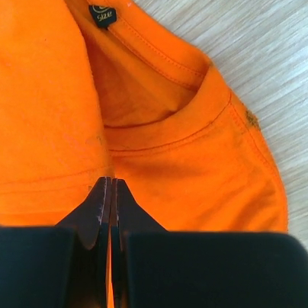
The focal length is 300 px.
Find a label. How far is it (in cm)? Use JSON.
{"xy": [103, 15], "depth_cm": 18.0}
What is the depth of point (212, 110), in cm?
16.7
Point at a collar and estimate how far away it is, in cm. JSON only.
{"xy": [176, 60], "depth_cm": 17.7}
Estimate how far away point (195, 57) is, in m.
0.17
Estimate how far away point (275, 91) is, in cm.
16.5
